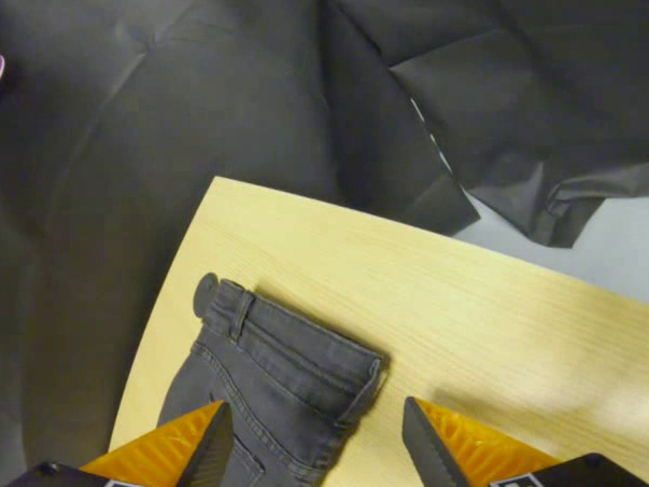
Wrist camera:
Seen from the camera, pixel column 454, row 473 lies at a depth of 7 centimetres.
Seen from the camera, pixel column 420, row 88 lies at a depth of 63 centimetres.
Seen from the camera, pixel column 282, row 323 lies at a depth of 22 centimetres.
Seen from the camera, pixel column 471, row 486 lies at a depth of 7 centimetres.
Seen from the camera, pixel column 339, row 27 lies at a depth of 50 centimetres.
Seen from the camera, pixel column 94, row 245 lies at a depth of 41 centimetres.
